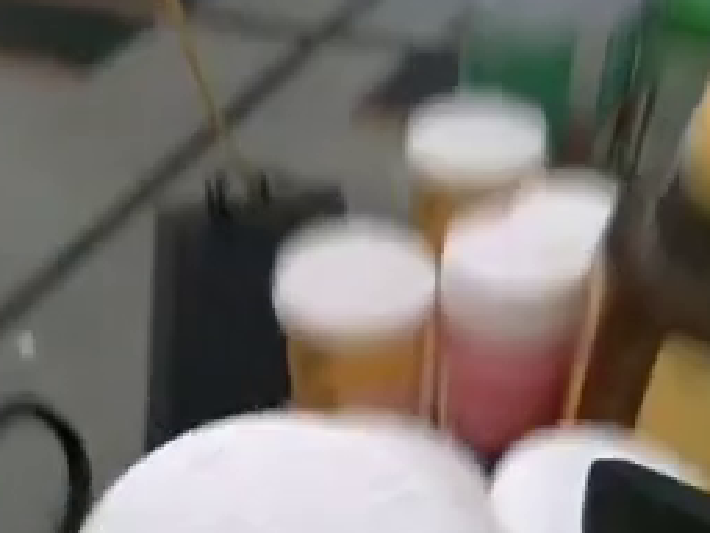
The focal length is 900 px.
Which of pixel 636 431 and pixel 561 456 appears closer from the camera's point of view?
pixel 561 456

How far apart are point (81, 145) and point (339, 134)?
68.5 cm

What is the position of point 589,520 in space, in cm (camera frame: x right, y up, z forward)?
(2.8, -3.1, 11.3)

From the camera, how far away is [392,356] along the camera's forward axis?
0.247m

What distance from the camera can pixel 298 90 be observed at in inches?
102.95

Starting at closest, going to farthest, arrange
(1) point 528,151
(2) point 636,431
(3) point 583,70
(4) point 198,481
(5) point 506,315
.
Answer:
(4) point 198,481
(2) point 636,431
(5) point 506,315
(1) point 528,151
(3) point 583,70

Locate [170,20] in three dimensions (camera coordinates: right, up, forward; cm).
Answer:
(-61.3, 80.4, 296.7)

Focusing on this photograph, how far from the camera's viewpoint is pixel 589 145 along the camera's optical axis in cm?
35.3

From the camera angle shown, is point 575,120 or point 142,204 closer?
point 575,120

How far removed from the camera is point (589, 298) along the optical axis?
0.789ft

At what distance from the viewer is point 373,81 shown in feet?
8.647

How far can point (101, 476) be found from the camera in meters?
1.495

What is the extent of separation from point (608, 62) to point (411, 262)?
0.424 ft

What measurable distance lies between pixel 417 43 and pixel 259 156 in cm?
73.7

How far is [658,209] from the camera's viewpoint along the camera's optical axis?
7.97 inches

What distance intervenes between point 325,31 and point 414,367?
2.754 metres

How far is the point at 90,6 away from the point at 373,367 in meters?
3.112

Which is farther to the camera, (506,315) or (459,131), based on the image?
(459,131)

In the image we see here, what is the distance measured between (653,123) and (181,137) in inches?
83.79

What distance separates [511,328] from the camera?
0.250m

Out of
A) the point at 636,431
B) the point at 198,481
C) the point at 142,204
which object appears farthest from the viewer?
the point at 142,204

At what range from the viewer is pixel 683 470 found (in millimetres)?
192

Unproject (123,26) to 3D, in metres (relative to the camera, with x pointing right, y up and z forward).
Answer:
(-0.766, 0.788, 2.942)
